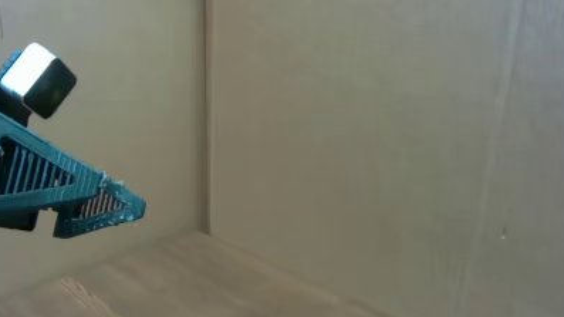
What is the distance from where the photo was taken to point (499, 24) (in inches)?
27.59

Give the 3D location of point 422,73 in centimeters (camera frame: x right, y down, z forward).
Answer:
(22.8, -13.9, 78.9)

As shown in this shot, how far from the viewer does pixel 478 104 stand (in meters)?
0.737

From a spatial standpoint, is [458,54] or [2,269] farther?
[2,269]

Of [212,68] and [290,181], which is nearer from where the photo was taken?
[290,181]

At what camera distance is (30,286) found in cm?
96.1

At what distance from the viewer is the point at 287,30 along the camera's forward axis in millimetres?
972

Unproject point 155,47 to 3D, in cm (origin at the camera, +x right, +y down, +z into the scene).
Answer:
(-31.3, -27.2, 112.5)

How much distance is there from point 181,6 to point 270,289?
727 mm

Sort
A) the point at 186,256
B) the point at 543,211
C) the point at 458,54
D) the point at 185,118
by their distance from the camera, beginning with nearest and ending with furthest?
the point at 543,211 → the point at 458,54 → the point at 186,256 → the point at 185,118

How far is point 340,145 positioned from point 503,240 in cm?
33.1

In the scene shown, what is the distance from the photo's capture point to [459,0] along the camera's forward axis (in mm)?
733

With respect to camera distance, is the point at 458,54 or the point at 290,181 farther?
the point at 290,181

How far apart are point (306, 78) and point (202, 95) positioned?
1.306ft

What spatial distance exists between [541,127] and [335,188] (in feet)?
1.252

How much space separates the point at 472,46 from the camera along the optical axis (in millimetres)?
730

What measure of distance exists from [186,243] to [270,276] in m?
0.282

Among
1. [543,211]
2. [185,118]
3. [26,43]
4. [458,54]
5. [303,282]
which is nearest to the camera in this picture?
[543,211]

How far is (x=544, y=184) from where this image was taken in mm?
691

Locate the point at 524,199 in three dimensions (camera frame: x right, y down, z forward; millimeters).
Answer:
(356, 62, 712)

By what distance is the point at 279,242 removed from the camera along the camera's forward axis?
1080 mm

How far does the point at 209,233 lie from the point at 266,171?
12.21 inches

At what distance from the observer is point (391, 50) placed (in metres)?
0.821
